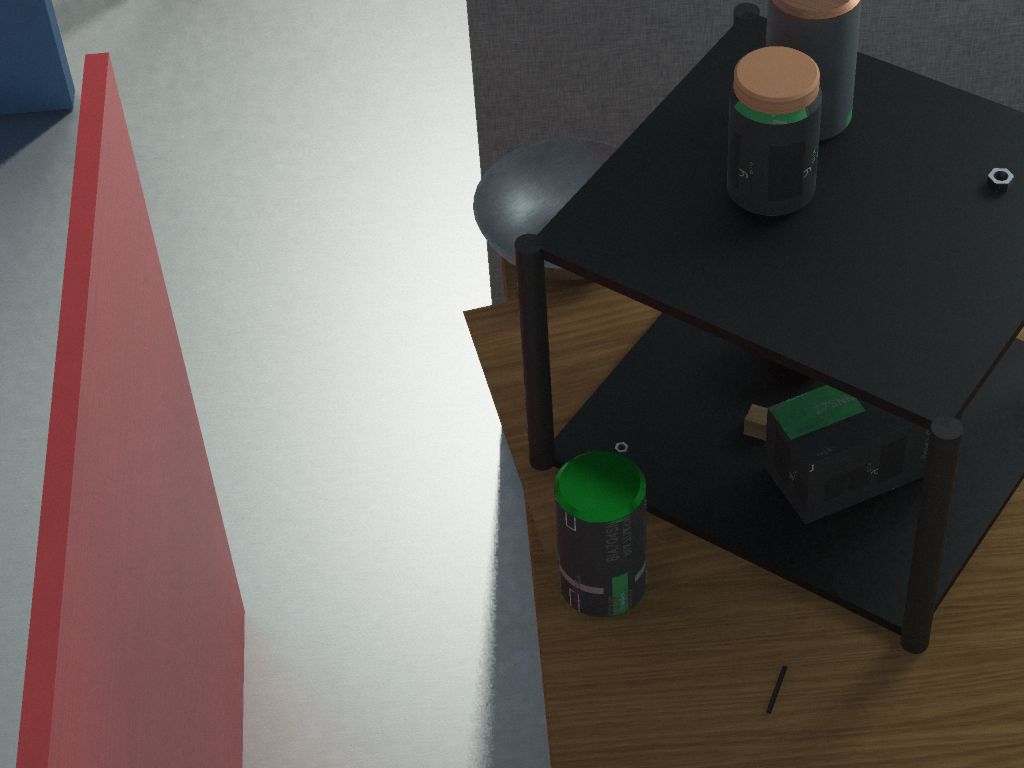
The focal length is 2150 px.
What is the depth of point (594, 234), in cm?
153.5
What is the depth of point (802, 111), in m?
1.469
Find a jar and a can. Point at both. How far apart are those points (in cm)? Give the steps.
Jar: at (774, 131), depth ≈ 147.1 cm
Can: at (601, 533), depth ≈ 152.6 cm
Offset across the image ≈ 30.3 cm
Depth offset = 152.6 - 147.1 = 5.5 cm
Straight-line distance = √(offset across the image² + depth offset²) = √(30.3² + 5.5²) = 30.8 cm
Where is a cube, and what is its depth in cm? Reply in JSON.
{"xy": [756, 422], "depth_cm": 168.9}
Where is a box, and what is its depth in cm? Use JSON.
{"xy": [839, 451], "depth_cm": 159.6}
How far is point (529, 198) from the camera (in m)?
1.895
